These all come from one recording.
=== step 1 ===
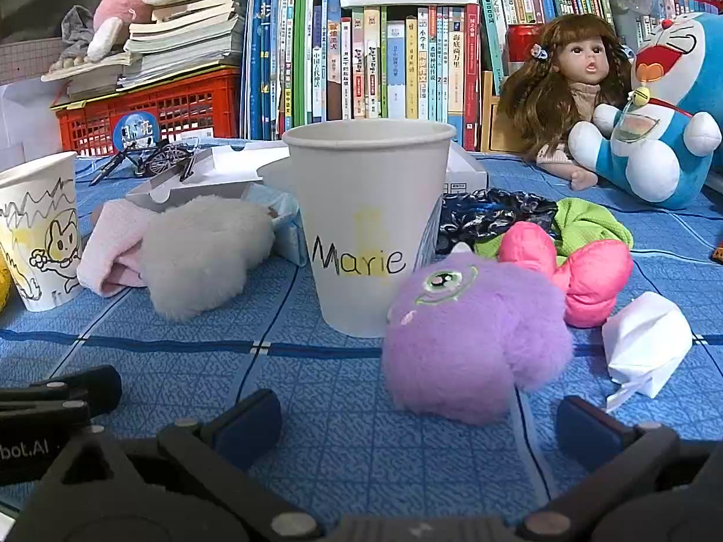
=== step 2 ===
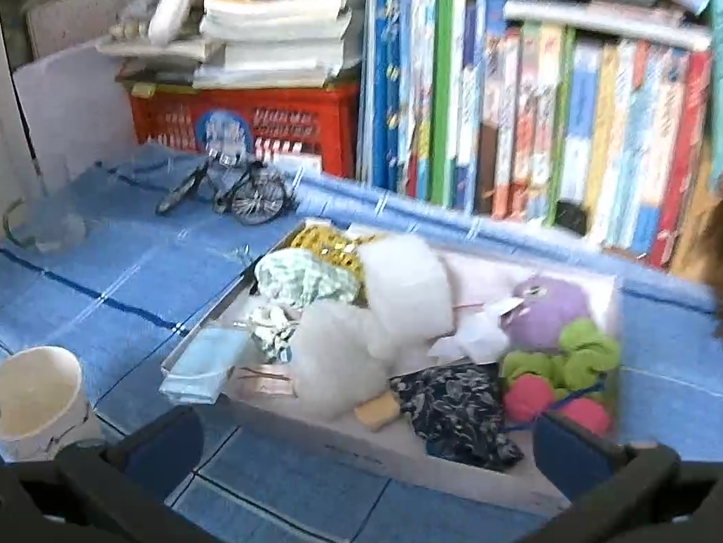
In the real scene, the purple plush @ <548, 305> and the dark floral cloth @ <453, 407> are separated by 12.4 centimetres, point to point.
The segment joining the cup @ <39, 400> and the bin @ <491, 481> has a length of 27.5 centimetres.
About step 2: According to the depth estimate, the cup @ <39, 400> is 27.3 centimetres from the camera.
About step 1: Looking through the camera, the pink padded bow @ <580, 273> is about 18.6 centimetres away.
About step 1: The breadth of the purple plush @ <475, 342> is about 7.1 centimetres.
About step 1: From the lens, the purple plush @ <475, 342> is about 14.6 centimetres away.
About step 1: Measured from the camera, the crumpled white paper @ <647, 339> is 14.8 centimetres away.
